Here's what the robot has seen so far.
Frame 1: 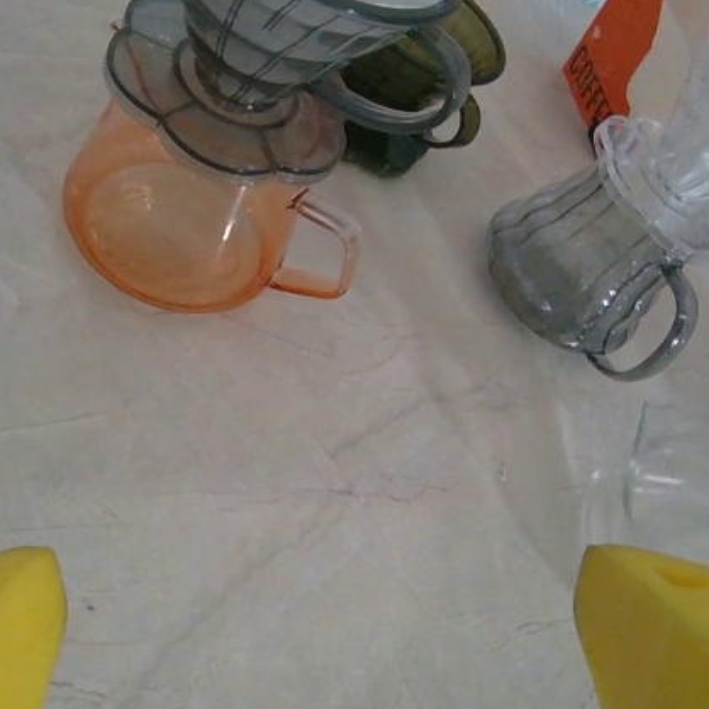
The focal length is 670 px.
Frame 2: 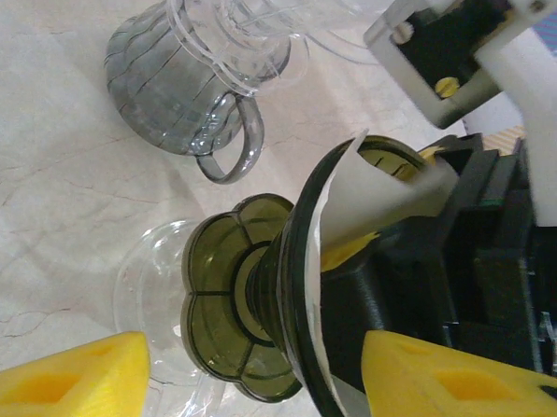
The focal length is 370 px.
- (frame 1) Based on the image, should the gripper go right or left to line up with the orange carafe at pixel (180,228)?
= left
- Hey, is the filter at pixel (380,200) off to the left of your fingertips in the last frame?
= no
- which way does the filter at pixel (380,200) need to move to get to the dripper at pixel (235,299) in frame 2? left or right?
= left
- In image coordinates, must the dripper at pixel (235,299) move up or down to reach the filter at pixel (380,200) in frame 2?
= up
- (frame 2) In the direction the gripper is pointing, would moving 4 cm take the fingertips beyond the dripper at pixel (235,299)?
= no
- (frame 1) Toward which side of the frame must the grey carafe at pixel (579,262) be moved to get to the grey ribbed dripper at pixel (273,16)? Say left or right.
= left
